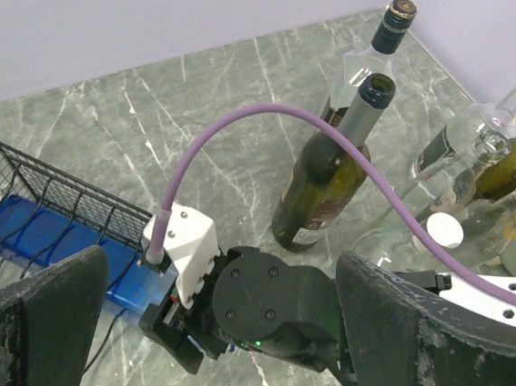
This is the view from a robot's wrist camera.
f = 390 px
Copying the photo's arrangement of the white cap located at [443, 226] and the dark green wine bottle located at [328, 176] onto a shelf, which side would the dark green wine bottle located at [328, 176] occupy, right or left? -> left
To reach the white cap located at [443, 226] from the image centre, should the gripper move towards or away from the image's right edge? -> towards
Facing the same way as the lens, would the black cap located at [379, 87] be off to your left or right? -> right
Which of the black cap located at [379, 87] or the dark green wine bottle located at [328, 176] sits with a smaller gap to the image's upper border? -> the black cap
